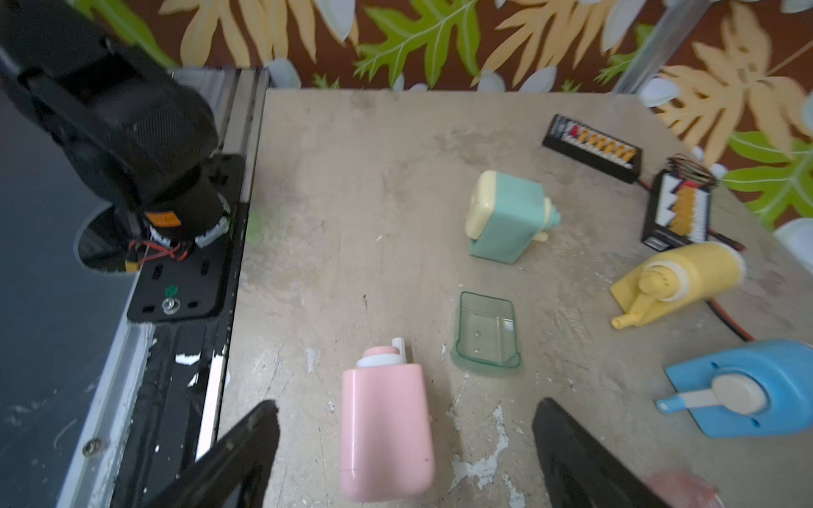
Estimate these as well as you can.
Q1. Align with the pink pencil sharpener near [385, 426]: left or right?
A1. left

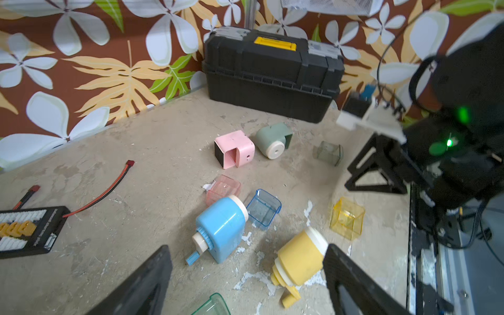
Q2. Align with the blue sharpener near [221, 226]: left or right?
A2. left

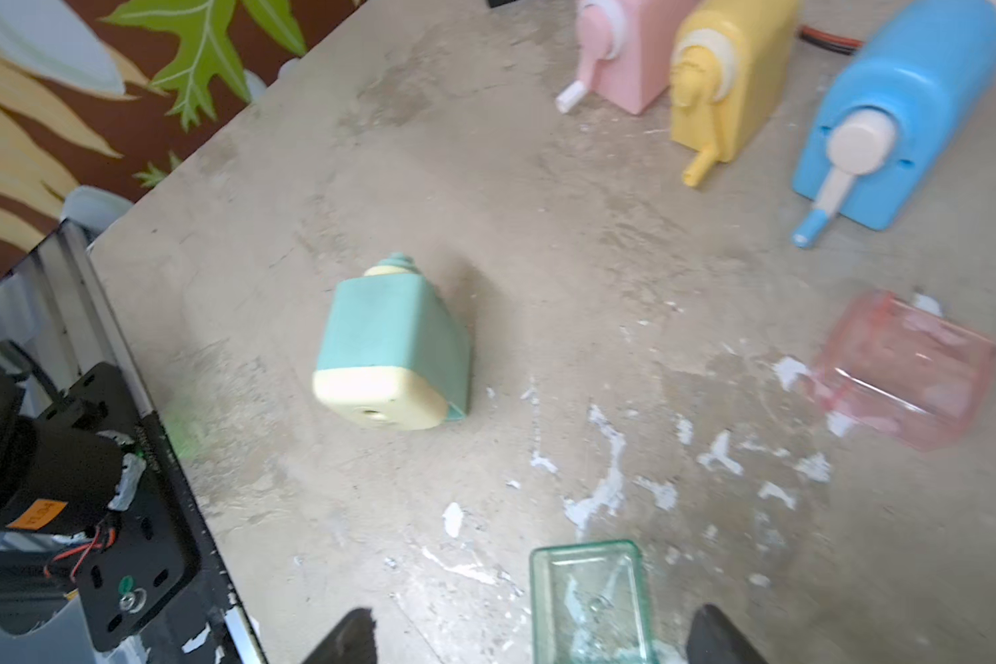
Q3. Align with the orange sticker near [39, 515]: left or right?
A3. left

